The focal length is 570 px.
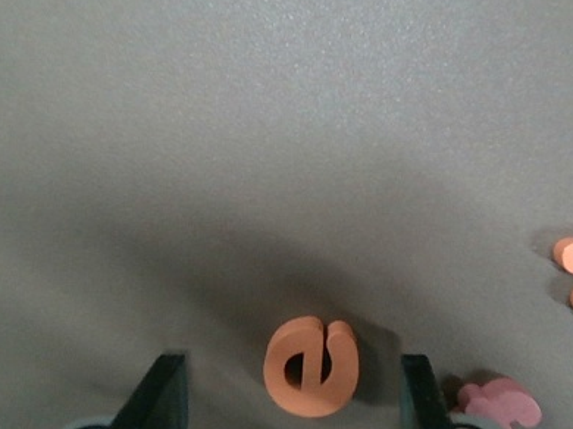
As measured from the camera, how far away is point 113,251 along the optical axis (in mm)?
159

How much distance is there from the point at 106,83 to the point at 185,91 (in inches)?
0.83

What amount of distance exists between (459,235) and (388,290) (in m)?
0.024

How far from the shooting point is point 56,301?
162 mm

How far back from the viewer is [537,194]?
14.9 centimetres

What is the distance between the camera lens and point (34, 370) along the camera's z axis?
0.166 m

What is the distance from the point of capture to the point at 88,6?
0.148 m

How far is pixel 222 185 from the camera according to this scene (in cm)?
15.4

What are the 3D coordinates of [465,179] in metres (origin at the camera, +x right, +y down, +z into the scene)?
(0.048, -0.009, 0.150)

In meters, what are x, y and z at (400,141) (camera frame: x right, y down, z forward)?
(0.030, -0.019, 0.149)

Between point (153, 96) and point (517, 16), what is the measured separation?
0.323 ft

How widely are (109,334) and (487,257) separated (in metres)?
0.106

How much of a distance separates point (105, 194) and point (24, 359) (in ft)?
0.170

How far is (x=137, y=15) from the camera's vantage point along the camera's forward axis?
148 millimetres

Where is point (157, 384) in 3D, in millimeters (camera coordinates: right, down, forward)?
(-31, 41, 145)

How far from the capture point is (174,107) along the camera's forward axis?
5.96 inches

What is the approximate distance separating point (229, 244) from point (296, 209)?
20 mm

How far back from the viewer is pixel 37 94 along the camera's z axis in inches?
6.02
